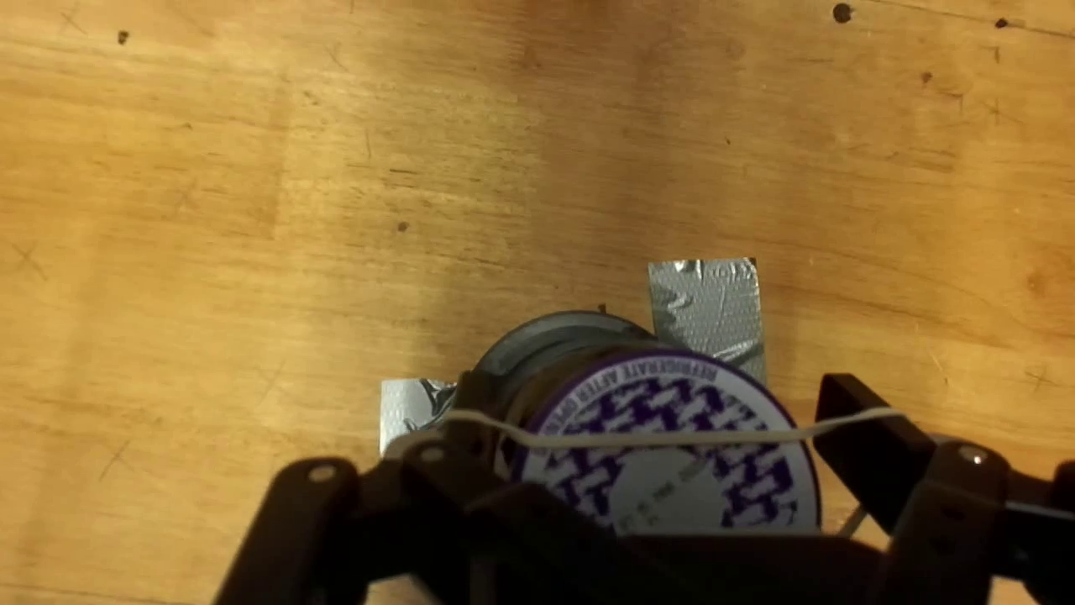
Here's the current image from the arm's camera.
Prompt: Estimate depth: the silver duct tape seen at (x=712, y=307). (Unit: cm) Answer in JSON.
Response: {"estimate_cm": 26.7}

